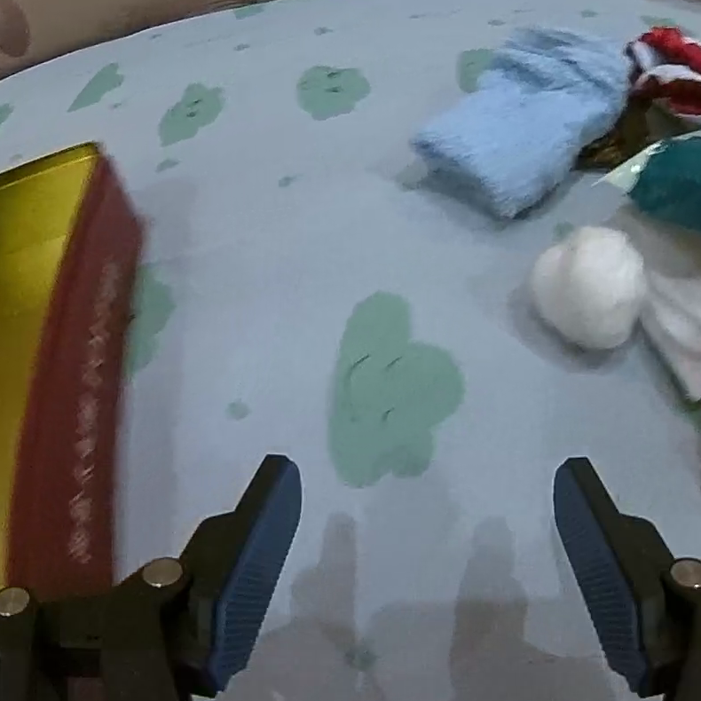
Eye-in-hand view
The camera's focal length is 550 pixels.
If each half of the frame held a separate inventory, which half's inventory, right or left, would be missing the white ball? left
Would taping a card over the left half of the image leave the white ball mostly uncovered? yes
